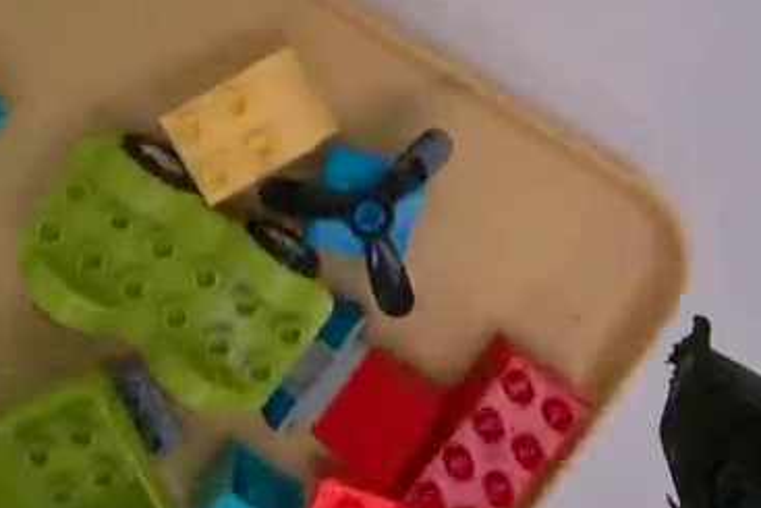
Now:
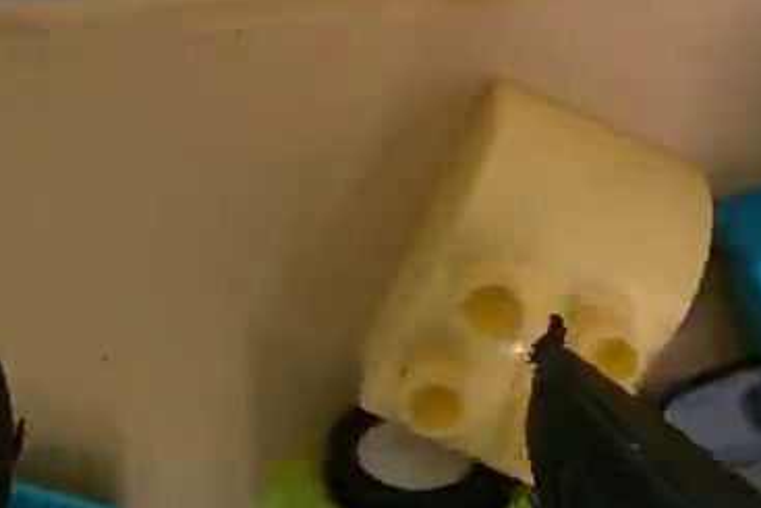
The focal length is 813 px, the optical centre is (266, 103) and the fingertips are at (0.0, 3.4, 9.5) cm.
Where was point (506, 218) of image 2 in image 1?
[257, 85]
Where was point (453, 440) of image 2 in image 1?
[188, 157]
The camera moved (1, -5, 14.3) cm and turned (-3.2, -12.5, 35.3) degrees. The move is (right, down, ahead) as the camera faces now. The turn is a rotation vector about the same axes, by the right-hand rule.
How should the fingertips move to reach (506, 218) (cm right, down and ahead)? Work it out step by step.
In image 1: (257, 85)
Lens distortion: small
With the camera's turn undone = (257, 85) rotated by (3.2, 12.5, -35.3) degrees = (403, -4)
Parallax in y = -4 - 218 = -222 px
Pixels from centre = -4 - 103 = -107 px
Depth = (focal length × move down - pixels from centre × move ahead) / parallax = (813 × (-5) - (-107) × 14.3) / (-222) = (-4065 - (-1530.1)) / (-222) = -2534.9 / (-222) = 11.4 cm
Right of the camera = (x - centre x) × depth / focal length = (506 - 266) × 11.4 / 813 = 3.4 cm
Down from the camera = (y - centre y) × depth / focal length = (218 - 103) × 11.4 / 813 = 1.6 cm
Offset = (right, down, depth) - fingertips = (3.4, 1.6, 11.4) - (0.0, 3.4, 9.5) = (3.4, -1.8, 1.9) cm
Between the fingers? no
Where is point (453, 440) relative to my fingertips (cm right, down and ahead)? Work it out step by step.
In image 1: (188, 157)
Lens distortion: small
With the camera's turn undone = (188, 157) rotated by (3.2, 12.5, -35.3) degrees = (387, 96)
Parallax in y = 96 - 440 = -344 px
Pixels from centre = 96 - 103 = -7 px
Depth = (focal length × move down - pixels from centre × move ahead) / parallax = (813 × (-5) - (-7) × 14.3) / (-344) = (-4065 - (-100.1)) / (-344) = -3964.9 / (-344) = 11.5 cm
Right of the camera = (x - centre x) × depth / focal length = (453 - 266) × 11.5 / 813 = 2.6 cm
Down from the camera = (y - centre y) × depth / focal length = (440 - 103) × 11.5 / 813 = 4.8 cm
Offset = (right, down, depth) - fingertips = (2.6, 4.8, 11.5) - (0.0, 3.4, 9.5) = (2.6, 1.4, 2.0) cm
Between the fingers? no
